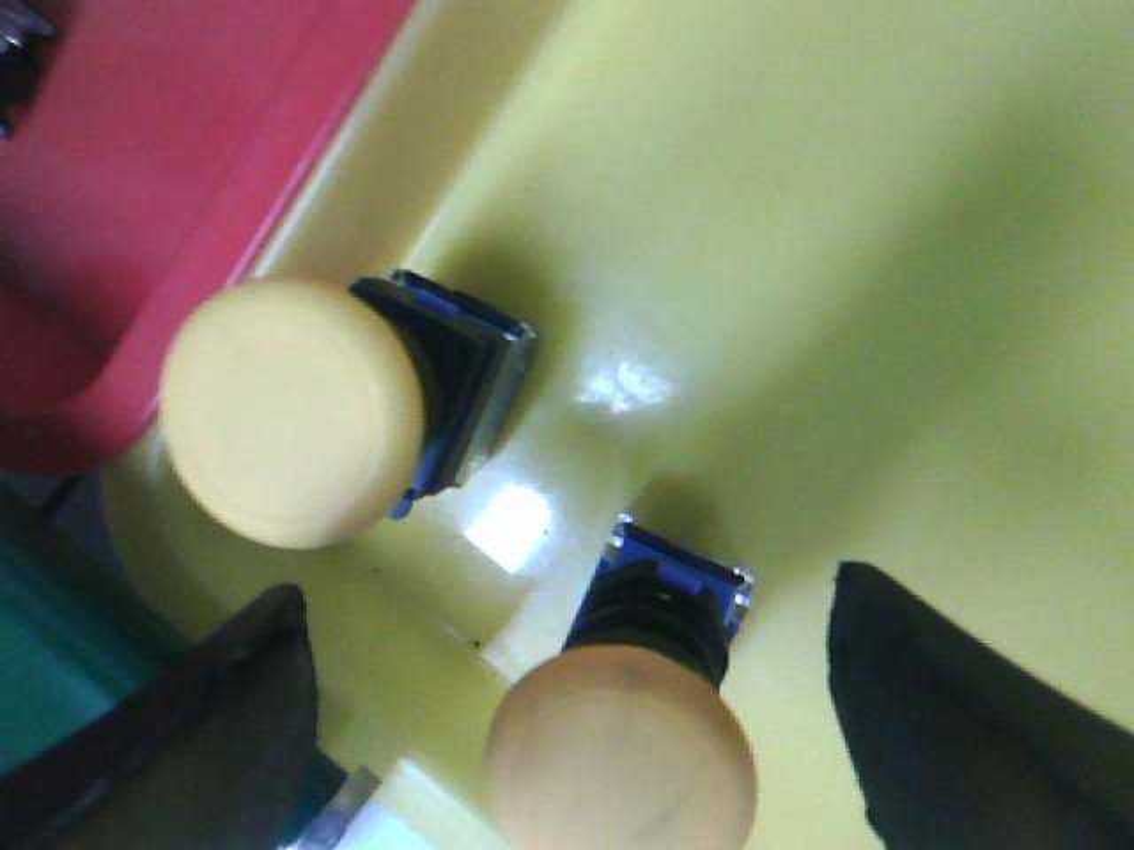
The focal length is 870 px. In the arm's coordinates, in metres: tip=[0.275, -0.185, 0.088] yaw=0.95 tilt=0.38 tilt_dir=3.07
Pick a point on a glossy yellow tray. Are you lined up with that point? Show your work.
Glossy yellow tray: pixel (851, 284)
Where the gripper would land: (626, 574)
Offset right in the image ≈ 0.042 m
Offset up in the image ≈ 0.053 m
Image right, in the arm's axes = (cos(yaw), sin(yaw)) = (cos(0.95), sin(0.95)) = (0.582, 0.813)
Image up, in the arm's axes = (-sin(yaw), cos(yaw)) = (-0.813, 0.582)
Move = offset right × image right + offset up × image up = 0.042 × (0.582, 0.813) + 0.053 × (-0.813, 0.582) = (-0.019, 0.065) m
Goal = tip + move = (0.275, -0.185) + (-0.019, 0.065) = (0.256, -0.120) m
Length of the move = √((-0.019)² + 0.065²) = 0.068 m
Lined up (within 0.02 m)? 0.068 ≥ 0.02, so no
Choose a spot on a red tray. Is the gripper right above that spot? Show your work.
Red tray: pixel (160, 160)
Where the gripper would land: (626, 574)
Offset right in the image ≈ -0.112 m
Offset up in the image ≈ 0.087 m
Image right, in the arm's axes = (cos(yaw), sin(yaw)) = (cos(0.95), sin(0.95)) = (0.582, 0.813)
Image up, in the arm's axes = (-sin(yaw), cos(yaw)) = (-0.813, 0.582)
Move = offset right × image right + offset up × image up = -0.112 × (0.582, 0.813) + 0.087 × (-0.813, 0.582) = (-0.136, -0.040) m
Goal = tip + move = (0.275, -0.185) + (-0.136, -0.040) = (0.139, -0.225) m
Length of the move = √((-0.136)² + (-0.040)²) = 0.142 m
Lined up (within 0.02 m)? 0.142 ≥ 0.02, so no
